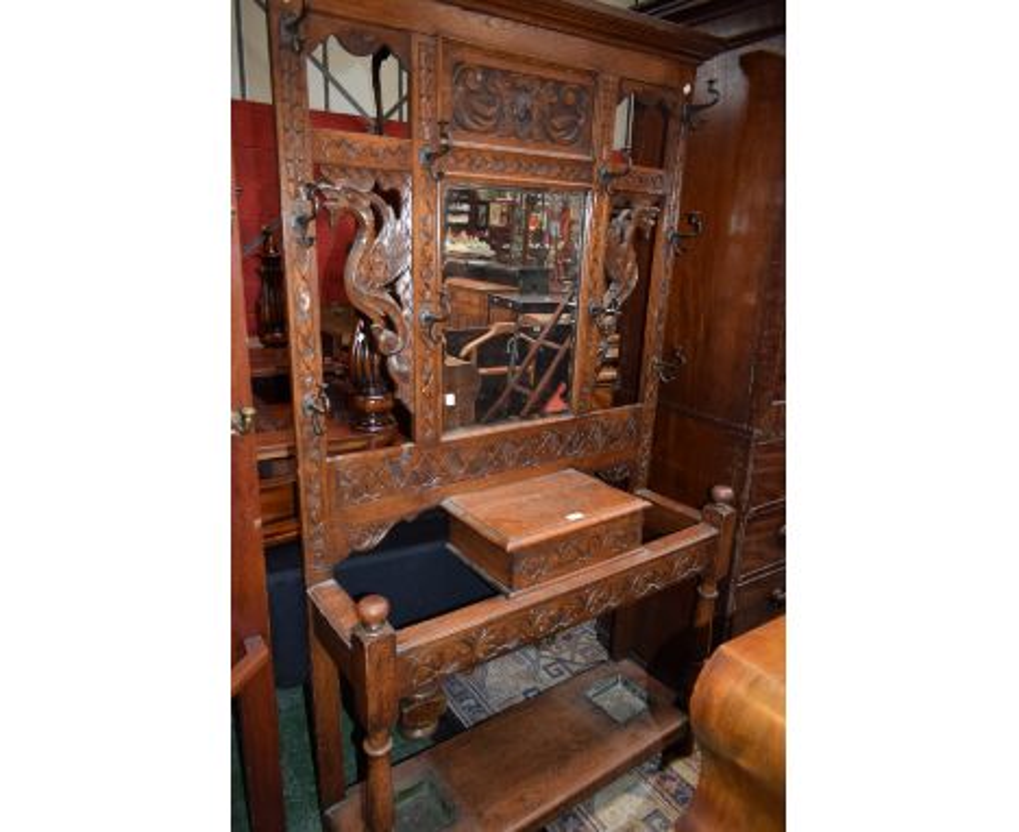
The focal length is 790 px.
How long would a straight line from the carved scroll bracket at column 369, row 258 to the central mirror panel at column 510, row 301 be? Use a full sentence. In the real scene, the carved scroll bracket at column 369, row 258 and the central mirror panel at column 510, row 301 are separated by 0.44 m, point to point.
Which one's further back, the carved scroll bracket at column 369, row 258 or the central mirror panel at column 510, row 301? Use a full sentence. Ranking the carved scroll bracket at column 369, row 258 and the central mirror panel at column 510, row 301 by depth, the farther comes out as the central mirror panel.
So how far away from us is the small wooden box at column 543, row 528 in this picture? Use a full sentence. Measured from the camera, the small wooden box at column 543, row 528 is 1.84 m away.
depth of the spot at column 430, row 203
Use a full sentence. The spot at column 430, row 203 appears at a camera distance of 1.73 m.
What's the z-distance of the spot at column 490, row 329 from the camera? Use a full sentence. The range from the camera to the spot at column 490, row 329 is 2.01 m.
The spot at column 462, row 353: less than 0.82 m from camera? Reply YES or NO. NO.
What distance is the spot at column 373, row 643 from the camera at? Use a full sentence. In camera coordinates, the spot at column 373, row 643 has a depth of 1.55 m.
How far do you reckon the spot at column 373, row 643 is from the small wooden box at column 543, row 528? Use a full sentence. In the real scene, the spot at column 373, row 643 and the small wooden box at column 543, row 528 are separated by 0.49 m, point to point.
